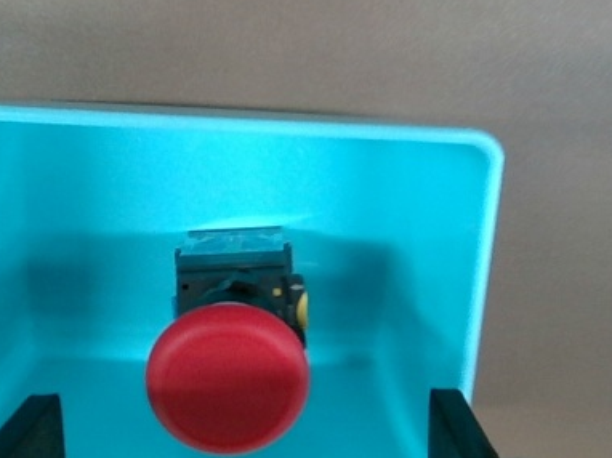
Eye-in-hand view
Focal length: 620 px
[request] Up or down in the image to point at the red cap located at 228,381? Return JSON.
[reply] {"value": "up"}
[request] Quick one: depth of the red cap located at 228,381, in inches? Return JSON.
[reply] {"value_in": 5.7}
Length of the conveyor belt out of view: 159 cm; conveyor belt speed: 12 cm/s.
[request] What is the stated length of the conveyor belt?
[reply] The stated length of the conveyor belt is 159 cm.
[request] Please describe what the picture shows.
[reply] The picture shows a red mushroom-shaped push button with a black body inside a bright blue bin on a brownish-grey surface, with dark gripper fingers at the lower edges.
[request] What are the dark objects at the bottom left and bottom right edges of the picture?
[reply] They appear to be the fingers of the gripper.
